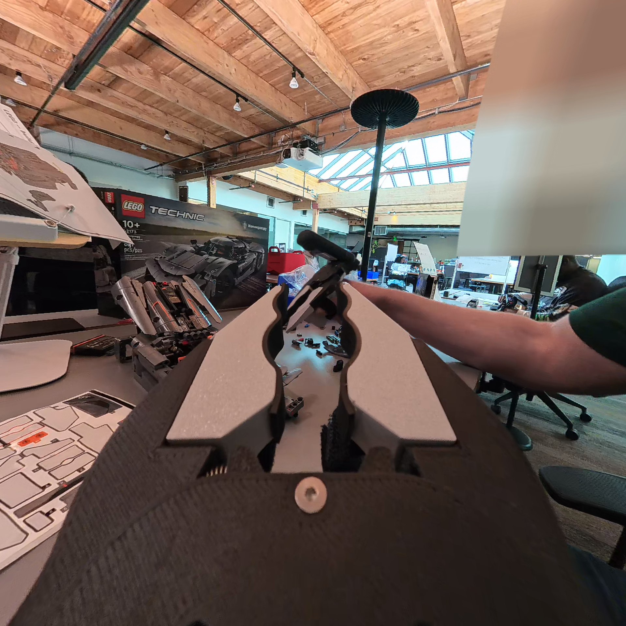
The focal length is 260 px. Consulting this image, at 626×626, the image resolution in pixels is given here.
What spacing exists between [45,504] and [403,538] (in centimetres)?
23.2

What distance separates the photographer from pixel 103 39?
2.730m

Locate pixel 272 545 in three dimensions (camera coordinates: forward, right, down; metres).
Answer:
(0.043, -0.007, 0.038)

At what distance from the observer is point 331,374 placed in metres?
0.383

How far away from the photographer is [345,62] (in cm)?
335.9

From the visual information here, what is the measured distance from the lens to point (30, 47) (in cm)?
358.0

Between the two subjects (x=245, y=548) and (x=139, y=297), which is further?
(x=139, y=297)

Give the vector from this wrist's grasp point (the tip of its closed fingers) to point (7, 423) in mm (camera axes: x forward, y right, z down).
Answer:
(78, -267, 112)

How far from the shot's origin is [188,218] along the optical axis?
0.613 m

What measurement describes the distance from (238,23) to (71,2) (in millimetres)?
1801

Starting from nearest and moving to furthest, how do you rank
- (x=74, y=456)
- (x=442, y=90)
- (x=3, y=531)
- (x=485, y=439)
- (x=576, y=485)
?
(x=485, y=439), (x=3, y=531), (x=74, y=456), (x=576, y=485), (x=442, y=90)

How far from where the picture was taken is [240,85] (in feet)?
11.823

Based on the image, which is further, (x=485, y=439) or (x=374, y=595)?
(x=485, y=439)

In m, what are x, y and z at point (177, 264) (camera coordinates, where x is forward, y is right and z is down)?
(0.617, -0.318, -0.114)

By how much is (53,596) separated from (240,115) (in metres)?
6.319

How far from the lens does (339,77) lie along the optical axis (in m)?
3.325

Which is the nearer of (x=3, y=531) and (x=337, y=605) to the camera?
(x=337, y=605)

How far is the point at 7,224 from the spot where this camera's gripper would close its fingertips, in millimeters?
384

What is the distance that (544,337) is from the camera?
38.4 cm

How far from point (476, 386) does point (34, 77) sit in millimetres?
7127

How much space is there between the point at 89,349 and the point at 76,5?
481.4cm

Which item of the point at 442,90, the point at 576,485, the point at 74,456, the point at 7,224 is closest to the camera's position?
the point at 74,456

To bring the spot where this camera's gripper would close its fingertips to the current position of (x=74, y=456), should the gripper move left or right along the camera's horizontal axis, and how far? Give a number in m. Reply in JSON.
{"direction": "left", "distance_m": 0.182}

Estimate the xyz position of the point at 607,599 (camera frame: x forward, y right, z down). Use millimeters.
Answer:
(272, 306, 297)

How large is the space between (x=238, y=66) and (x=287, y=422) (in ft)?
15.824

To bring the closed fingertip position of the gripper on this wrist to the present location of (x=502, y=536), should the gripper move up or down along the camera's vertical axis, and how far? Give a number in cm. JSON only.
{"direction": "down", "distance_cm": 5.3}

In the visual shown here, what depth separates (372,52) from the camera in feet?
10.521
